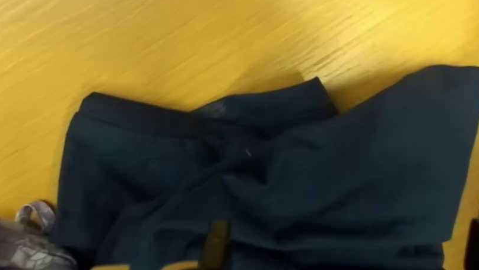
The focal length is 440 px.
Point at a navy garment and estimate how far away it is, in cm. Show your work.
Position in the image: (275, 184)
Opposite edges: (57, 208), (461, 196)
Span in the image = √((461 - 57)² + (208 - 196)²) = 404 px
True span ≈ 20.8 cm
Depth = focal length × true span / span in the image = 440 × 20.8 / 404 = 22.7 cm
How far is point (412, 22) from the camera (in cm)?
23.1
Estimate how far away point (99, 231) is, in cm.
22.5
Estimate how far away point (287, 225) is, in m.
0.212
